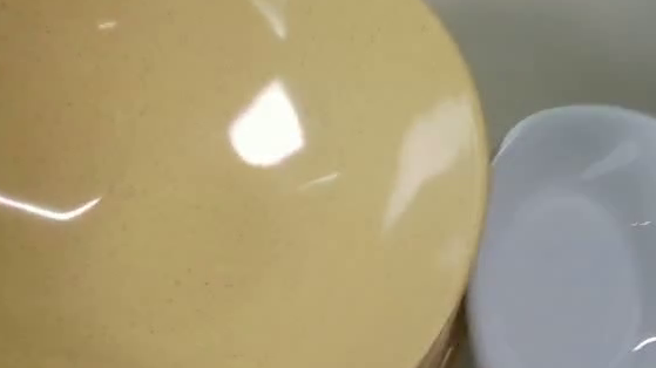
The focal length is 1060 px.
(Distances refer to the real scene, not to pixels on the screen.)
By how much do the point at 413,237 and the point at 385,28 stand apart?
71 mm

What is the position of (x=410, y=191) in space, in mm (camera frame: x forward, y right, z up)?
(345, 27, -3)

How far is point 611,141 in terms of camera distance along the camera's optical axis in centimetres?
40.2

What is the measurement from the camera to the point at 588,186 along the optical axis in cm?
39.4

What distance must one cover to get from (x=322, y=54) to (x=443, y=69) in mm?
58

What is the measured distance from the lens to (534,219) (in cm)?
39.4

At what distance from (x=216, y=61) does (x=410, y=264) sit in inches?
4.53

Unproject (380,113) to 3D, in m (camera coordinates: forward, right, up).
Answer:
(0.362, 0.018, 0.024)

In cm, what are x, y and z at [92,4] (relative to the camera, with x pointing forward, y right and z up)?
(38.6, -8.2, 6.4)

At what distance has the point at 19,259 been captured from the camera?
0.399m

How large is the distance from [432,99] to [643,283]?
0.119m

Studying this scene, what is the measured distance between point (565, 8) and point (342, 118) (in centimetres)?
17.6

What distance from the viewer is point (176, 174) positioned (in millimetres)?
412

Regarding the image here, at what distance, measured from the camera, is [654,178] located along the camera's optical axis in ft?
1.288

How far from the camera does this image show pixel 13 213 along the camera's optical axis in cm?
40.3

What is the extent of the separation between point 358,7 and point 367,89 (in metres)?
0.029

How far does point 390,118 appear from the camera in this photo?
1.174 ft

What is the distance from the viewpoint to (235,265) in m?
0.398
